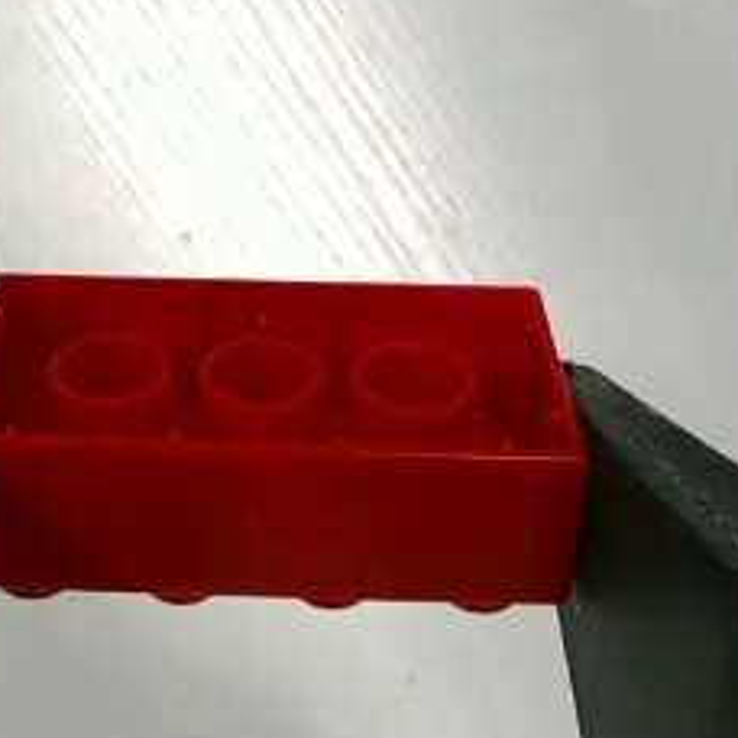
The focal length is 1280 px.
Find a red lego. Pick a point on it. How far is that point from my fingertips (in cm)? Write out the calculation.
Where the fingertips would meet: pixel (254, 390), depth ≈ 14.9 cm
Red lego: pixel (182, 441), depth ≈ 12.2 cm
Forward = object depth - fingertip depth = 12.2 - 14.9 = -2.7 cm
Right of the fingertips ≈ -0.7 cm
Down from the fingertips ≈ 0.1 cm
Distance = √(forward² + right² + down²) = √((-2.7)² + (-0.7)² + 0.1²) = 2.8 cm
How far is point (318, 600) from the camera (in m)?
0.131
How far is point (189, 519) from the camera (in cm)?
12.5
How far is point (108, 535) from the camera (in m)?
0.126
